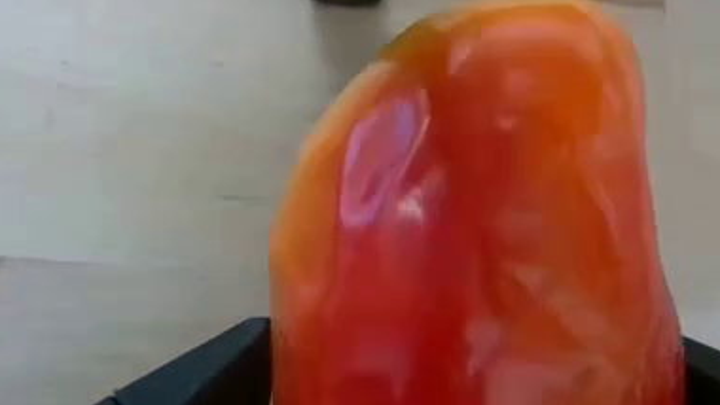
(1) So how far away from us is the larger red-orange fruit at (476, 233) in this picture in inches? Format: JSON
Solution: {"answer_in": 2.8}
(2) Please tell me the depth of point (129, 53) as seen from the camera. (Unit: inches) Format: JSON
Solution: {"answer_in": 5.1}
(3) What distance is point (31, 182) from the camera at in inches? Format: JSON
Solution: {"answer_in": 4.9}
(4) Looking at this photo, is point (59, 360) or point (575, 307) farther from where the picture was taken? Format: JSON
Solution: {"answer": "point (59, 360)"}
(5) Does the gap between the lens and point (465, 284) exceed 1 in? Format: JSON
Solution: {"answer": true}
